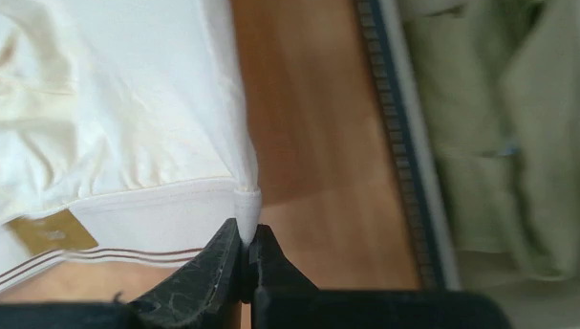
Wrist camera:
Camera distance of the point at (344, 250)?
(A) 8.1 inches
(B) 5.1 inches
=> A
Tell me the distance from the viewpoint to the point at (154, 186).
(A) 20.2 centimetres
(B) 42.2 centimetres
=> A
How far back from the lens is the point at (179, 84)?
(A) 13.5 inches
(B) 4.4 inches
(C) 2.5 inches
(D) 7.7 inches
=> D
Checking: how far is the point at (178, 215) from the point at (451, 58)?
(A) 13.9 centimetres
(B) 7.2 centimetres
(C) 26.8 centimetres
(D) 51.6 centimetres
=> A
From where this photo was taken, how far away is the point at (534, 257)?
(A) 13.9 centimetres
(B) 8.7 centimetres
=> A
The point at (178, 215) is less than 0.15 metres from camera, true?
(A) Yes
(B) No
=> B
